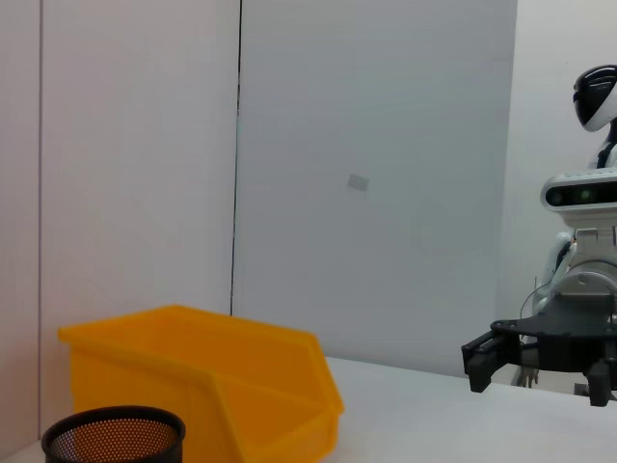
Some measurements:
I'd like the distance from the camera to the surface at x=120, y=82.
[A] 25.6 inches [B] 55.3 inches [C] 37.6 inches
[A] 25.6 inches
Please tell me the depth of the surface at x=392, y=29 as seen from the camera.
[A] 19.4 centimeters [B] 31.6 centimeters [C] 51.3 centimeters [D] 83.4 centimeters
[D] 83.4 centimeters
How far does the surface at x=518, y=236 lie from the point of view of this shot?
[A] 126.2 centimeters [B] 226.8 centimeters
[B] 226.8 centimeters
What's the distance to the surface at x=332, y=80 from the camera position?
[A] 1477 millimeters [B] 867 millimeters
[B] 867 millimeters
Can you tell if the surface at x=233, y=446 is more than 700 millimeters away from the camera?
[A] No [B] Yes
[A] No
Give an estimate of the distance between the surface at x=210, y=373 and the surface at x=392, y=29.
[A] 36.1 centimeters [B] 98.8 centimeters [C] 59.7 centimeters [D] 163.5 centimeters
[C] 59.7 centimeters
